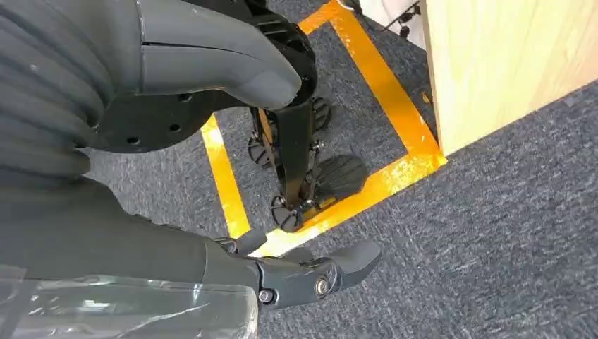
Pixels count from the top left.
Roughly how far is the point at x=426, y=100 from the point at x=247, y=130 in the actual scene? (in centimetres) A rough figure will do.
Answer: 48 cm
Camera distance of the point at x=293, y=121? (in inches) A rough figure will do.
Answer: 16 in
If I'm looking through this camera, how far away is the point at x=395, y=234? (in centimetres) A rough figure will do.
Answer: 63 cm
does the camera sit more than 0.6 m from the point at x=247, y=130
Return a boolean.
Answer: True
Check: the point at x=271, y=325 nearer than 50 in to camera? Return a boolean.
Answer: True
